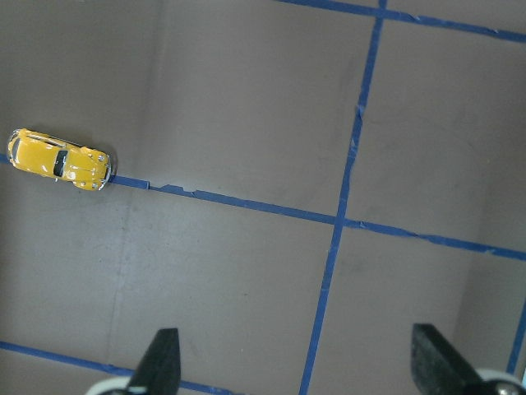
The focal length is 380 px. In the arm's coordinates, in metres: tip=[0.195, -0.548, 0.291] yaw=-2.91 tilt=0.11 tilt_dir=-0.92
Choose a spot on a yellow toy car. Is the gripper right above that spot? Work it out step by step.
Yellow toy car: at (37, 152)
Going straight down, the gripper lands at: (286, 242)
Error right in the picture ~ -0.273 m
Error up in the picture ~ 0.110 m
Picture right, in the arm's axes = (cos(yaw), sin(yaw)) = (cos(-2.91), sin(-2.91)) = (-0.973, -0.230)
Picture up, in the arm's axes = (-sin(yaw), cos(yaw)) = (0.230, -0.973)
Move = error right * picture right + error up * picture up = -0.273 * (-0.973, -0.230) + 0.110 * (0.230, -0.973) = (0.291, -0.044) m
Target = tip + move = (0.195, -0.548) + (0.291, -0.044) = (0.486, -0.592) m
Length of the move = sqrt(0.291**2 + (-0.044)**2) = 0.294 m
Lined up (within 0.02 m)? 0.294 >= 0.02, so no
